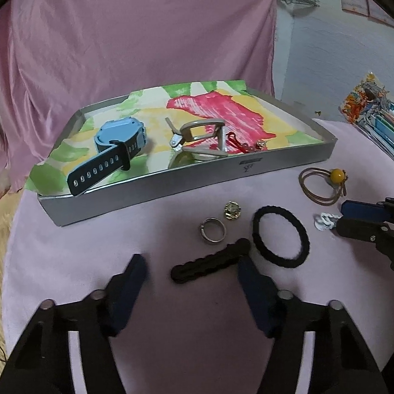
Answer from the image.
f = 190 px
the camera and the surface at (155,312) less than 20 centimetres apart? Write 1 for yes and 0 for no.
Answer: 1
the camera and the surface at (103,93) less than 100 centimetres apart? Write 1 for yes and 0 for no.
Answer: 1
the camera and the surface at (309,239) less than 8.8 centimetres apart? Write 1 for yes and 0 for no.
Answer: 0
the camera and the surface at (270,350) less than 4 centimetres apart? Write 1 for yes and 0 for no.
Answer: 0
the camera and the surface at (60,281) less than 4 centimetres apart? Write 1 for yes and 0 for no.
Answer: 0
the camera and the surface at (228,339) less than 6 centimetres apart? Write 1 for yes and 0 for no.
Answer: 0
